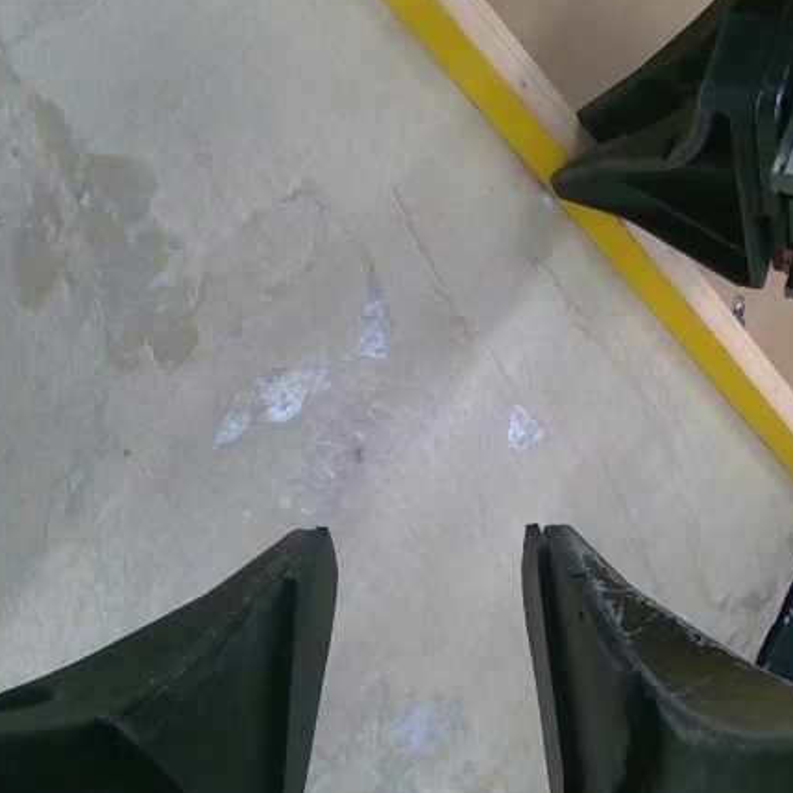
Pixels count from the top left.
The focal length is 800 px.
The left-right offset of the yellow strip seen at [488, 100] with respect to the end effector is 12mm to the right.
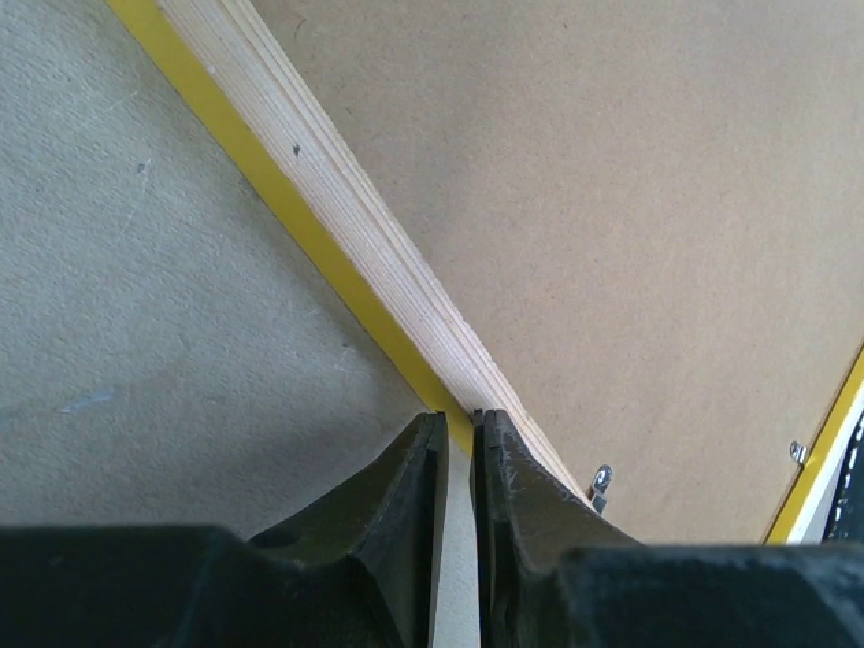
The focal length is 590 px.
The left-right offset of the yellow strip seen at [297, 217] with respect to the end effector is 34mm to the left.
